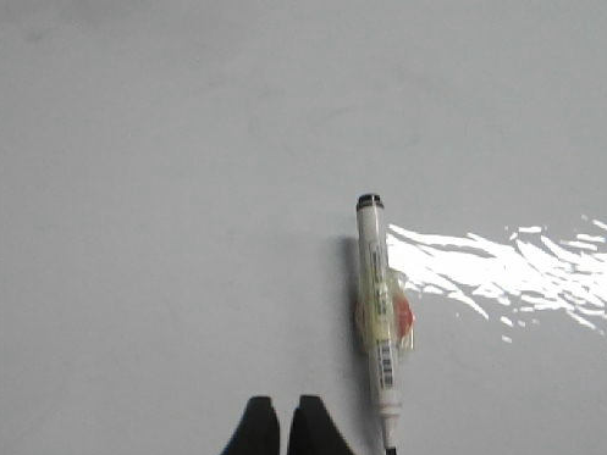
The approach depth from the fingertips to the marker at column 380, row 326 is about 17.5 centimetres.
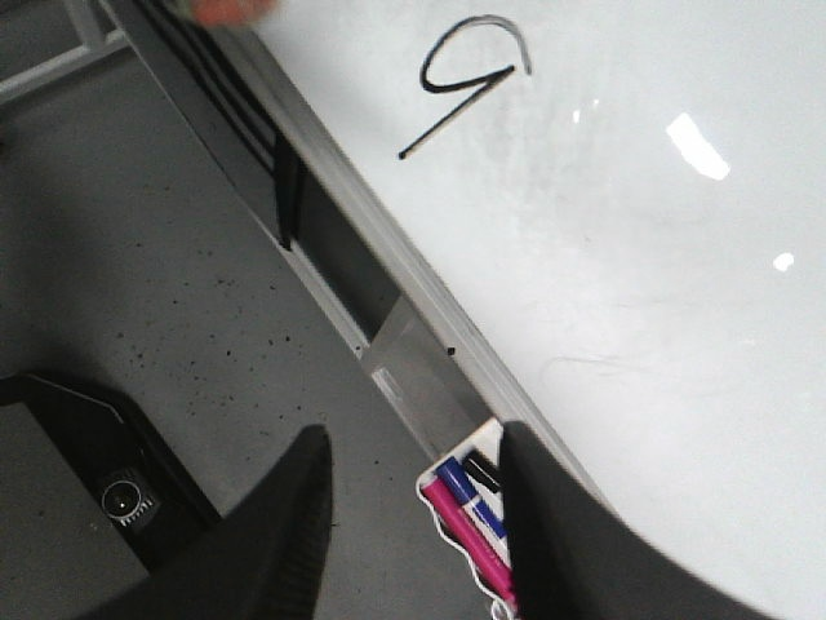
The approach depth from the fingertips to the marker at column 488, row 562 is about 23.5 centimetres.
